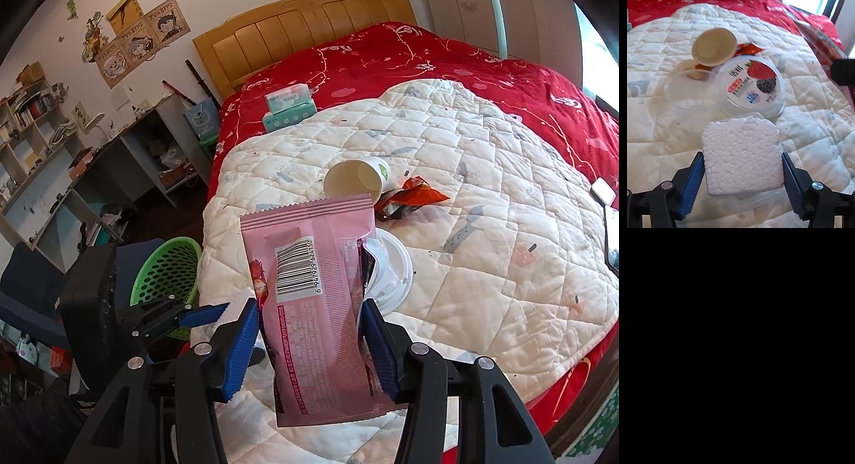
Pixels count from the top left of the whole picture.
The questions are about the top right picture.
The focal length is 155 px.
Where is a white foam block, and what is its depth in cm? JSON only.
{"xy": [742, 154], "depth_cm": 11.1}
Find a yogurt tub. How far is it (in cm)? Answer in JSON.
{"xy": [754, 85], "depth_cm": 18.6}
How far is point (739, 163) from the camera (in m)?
0.107
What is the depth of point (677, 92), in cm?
21.1
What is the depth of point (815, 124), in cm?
21.2
